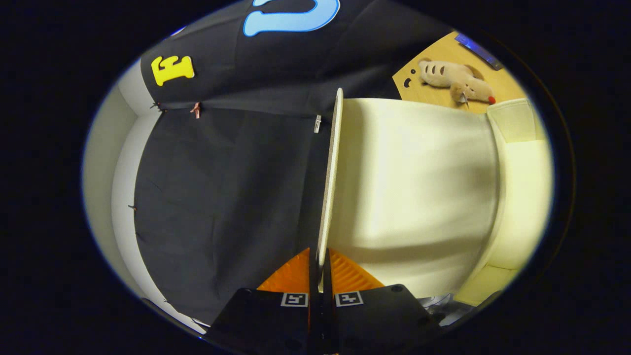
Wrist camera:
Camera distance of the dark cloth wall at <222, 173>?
about 0.653 meters
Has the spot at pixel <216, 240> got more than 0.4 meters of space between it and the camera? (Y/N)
Y
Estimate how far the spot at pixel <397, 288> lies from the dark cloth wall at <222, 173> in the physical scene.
about 0.779 meters
